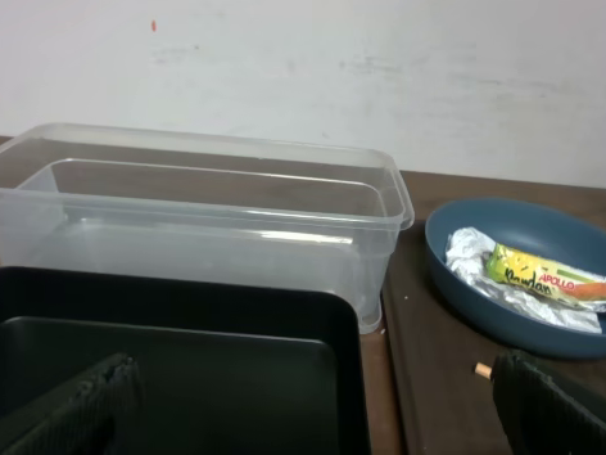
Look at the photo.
Along the gripper's pointing direction, the round dark blue dish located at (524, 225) lies ahead of the fingertips by 32.7 centimeters.
Measured against the claw, the round dark blue dish lies right.
